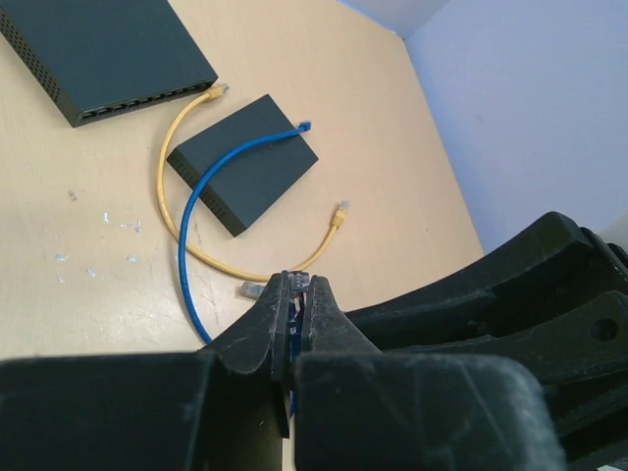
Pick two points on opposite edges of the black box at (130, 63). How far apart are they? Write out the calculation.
Real span ≈ 16.2 cm
Opposite edges: (25, 63), (208, 63)
Span in the image = 208 − 25 = 183 px
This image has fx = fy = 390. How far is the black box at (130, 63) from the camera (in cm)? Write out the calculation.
Distance = focal length × real span / span in the image = 390 × 16.2 / 183 = 34.5 cm
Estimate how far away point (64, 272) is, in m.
0.272
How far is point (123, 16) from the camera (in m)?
0.351
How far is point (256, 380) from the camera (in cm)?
5.9
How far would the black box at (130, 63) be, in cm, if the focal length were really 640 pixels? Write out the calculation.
Distance = focal length × real span / span in the image = 640 × 16.2 / 183 = 56.7 cm
